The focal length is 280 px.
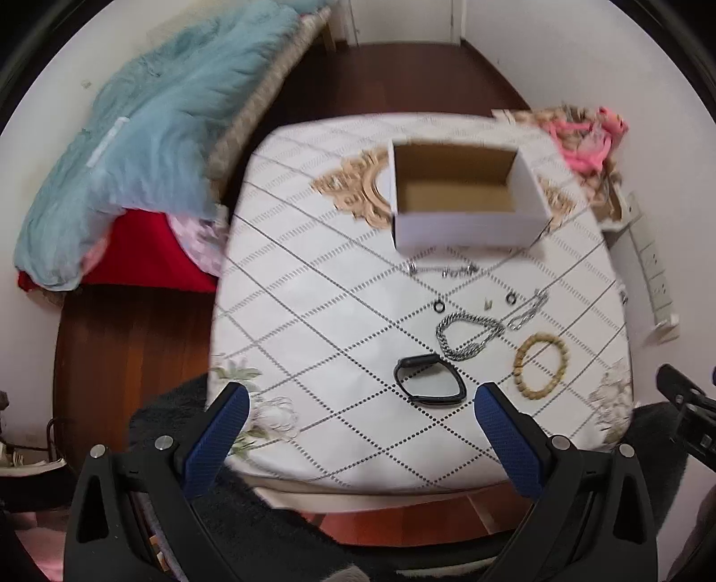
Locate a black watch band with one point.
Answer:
(430, 380)

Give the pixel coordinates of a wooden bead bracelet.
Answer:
(542, 365)

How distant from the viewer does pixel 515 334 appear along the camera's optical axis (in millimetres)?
265

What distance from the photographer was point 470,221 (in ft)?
0.802

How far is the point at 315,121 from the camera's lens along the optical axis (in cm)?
109.8

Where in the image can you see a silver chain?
(468, 335)

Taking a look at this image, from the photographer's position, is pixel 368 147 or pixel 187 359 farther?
pixel 187 359

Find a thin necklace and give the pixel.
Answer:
[444,271]

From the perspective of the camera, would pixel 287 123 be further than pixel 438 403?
Yes

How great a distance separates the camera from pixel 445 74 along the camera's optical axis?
1167 mm

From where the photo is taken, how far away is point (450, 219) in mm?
244

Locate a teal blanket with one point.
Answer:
(148, 130)

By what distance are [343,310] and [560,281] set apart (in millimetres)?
271

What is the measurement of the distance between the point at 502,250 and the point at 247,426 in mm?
361

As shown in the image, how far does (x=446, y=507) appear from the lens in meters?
0.549

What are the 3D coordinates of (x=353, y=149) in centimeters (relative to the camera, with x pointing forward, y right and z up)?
(38.4, -1.1, 24.3)

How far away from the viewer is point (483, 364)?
10.25 inches

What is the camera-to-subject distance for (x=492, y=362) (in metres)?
0.260

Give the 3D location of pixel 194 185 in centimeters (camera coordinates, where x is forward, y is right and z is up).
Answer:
(37.0, -27.8, 20.0)

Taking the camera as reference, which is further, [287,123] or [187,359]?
[287,123]

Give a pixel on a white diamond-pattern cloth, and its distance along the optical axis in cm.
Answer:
(313, 322), 29.9 cm

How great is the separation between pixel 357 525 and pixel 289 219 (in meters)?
0.743

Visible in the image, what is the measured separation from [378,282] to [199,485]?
267 millimetres
